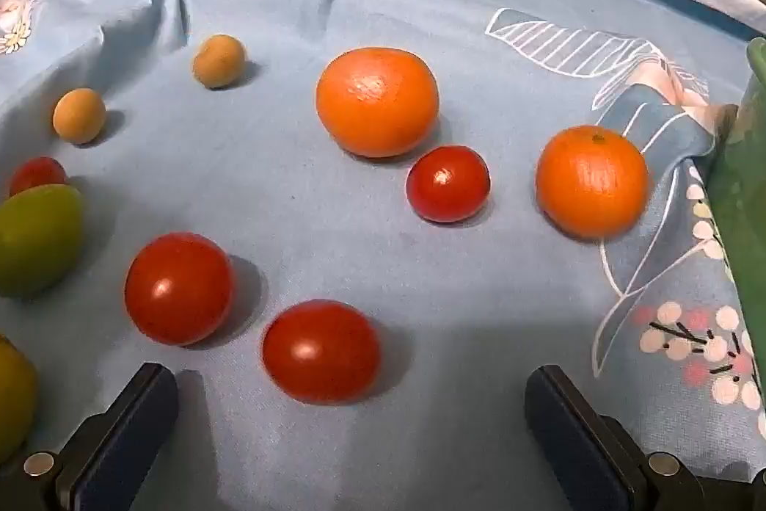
required jaw opening for the big orange located at 376,97	0.044 meters
the green fruit located at 28,242 depth estimate	0.115 meters
depth to the big orange located at 376,97	0.147 meters
